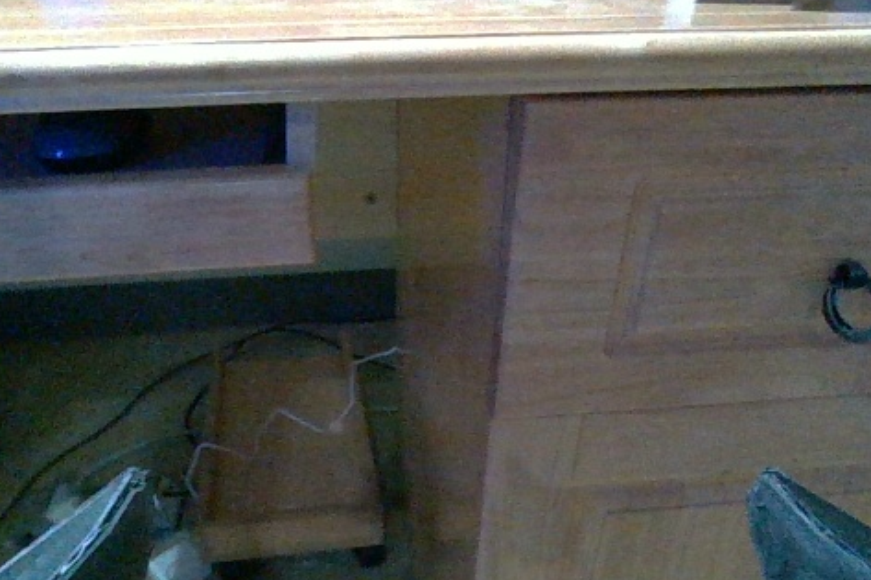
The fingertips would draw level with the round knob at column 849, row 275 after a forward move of 28 cm.
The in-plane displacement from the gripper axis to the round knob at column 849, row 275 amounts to 24 cm to the right and 10 cm down.
